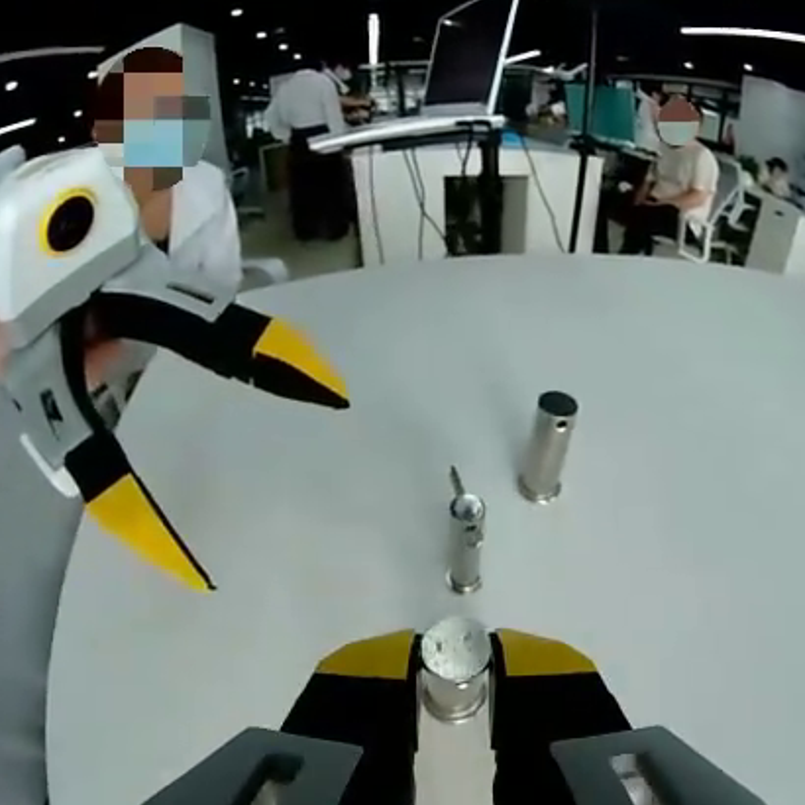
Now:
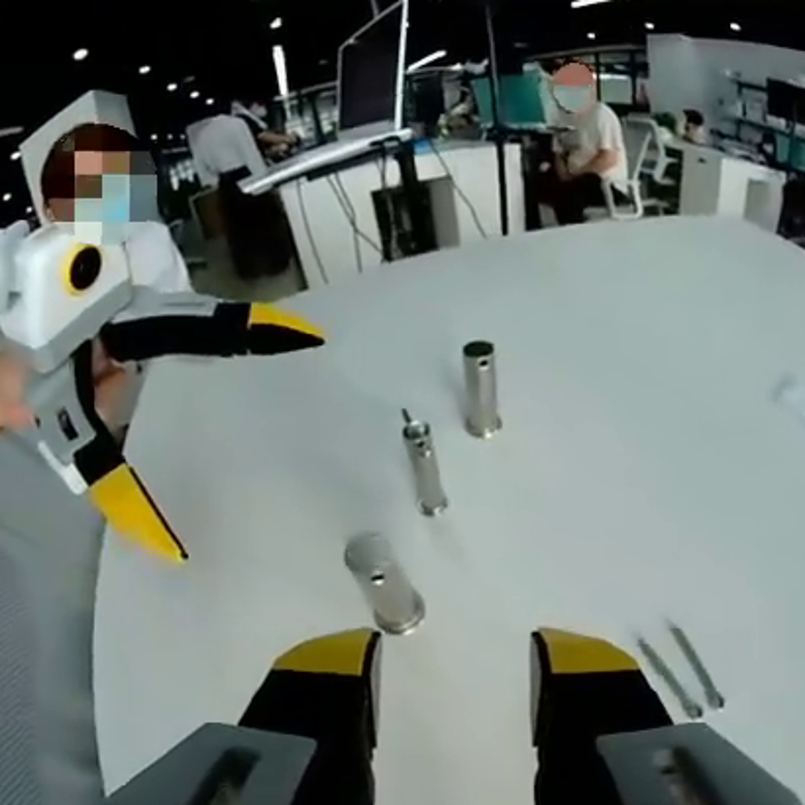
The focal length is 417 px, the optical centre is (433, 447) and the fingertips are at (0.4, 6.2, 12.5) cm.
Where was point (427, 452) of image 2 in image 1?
[477, 541]
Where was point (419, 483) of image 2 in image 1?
[454, 558]
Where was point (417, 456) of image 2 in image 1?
[463, 541]
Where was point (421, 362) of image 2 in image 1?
[477, 391]
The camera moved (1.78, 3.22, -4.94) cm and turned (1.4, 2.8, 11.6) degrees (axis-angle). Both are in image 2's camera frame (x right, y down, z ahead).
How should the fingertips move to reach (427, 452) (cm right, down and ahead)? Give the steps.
Same point in image 1: (477, 541)
Lens distortion: small
Without the rotation = (477, 541) rotated by (-1.4, -2.8, -11.6) degrees = (476, 542)
Parallax in y = 542 - 452 = 90 px
Pixels from centre = 542 - 447 = 95 px
Depth = (focal length * move down - pixels from centre * move ahead) / parallax = (417 * 3.22 - 95 * (-4.94)) / 90 = (1342.74 - (-469.3)) / 90 = 1812.04 / 90 = 20.1 cm
Right of the camera = (x - centre x) * depth / focal length = (427 - 433) * 20.1 / 417 = -0.3 cm
Down from the camera = (y - centre y) * depth / focal length = (452 - 447) * 20.1 / 417 = 0.2 cm
Offset = (right, down, depth) - fingertips = (-0.3, 0.2, 20.1) - (0.4, 6.2, 12.5) = (-0.7, -6.0, 7.6) cm
Would the fingertips close on that exact spot? no
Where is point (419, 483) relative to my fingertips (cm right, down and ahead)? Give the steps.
Same point in image 1: (454, 558)
Lens distortion: small
Without the rotation = (454, 558) rotated by (-1.4, -2.8, -11.6) degrees = (457, 564)
Parallax in y = 564 - 483 = 81 px
Pixels from centre = 564 - 447 = 117 px
Depth = (focal length * move down - pixels from centre * move ahead) / parallax = (417 * 3.22 - 117 * (-4.94)) / 81 = (1342.74 - (-577.98)) / 81 = 1920.72 / 81 = 23.7 cm
Right of the camera = (x - centre x) * depth / focal length = (419 - 433) * 23.7 / 417 = -0.8 cm
Down from the camera = (y - centre y) * depth / focal length = (483 - 447) * 23.7 / 417 = 2.0 cm
Offset = (right, down, depth) - fingertips = (-0.8, 2.0, 23.7) - (0.4, 6.2, 12.5) = (-1.2, -4.2, 11.2) cm
Would the fingertips close on that exact spot? no
